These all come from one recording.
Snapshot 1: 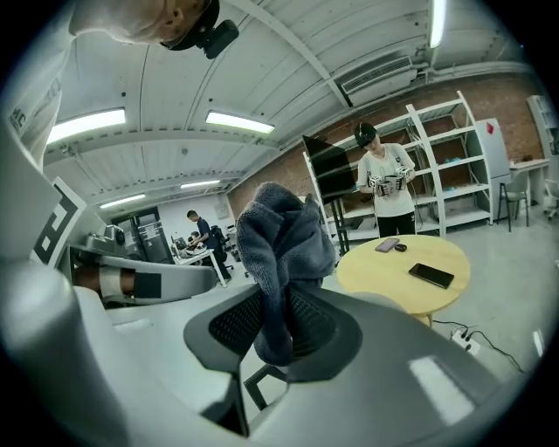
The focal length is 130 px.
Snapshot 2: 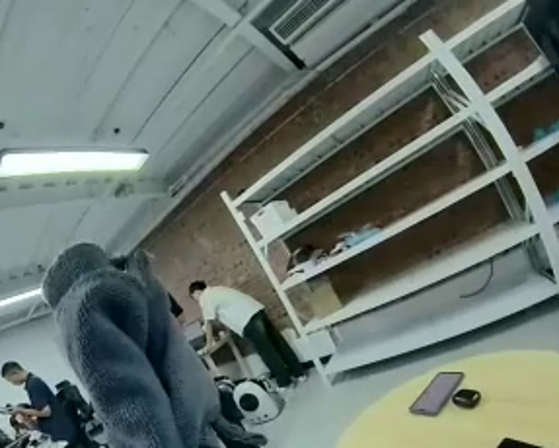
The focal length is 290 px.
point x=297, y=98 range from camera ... 2.9 m
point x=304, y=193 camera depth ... 3.0 m
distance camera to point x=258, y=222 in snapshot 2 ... 2.5 m
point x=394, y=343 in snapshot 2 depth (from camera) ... 2.3 m
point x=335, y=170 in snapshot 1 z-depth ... 1.4 m
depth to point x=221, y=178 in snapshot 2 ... 3.3 m
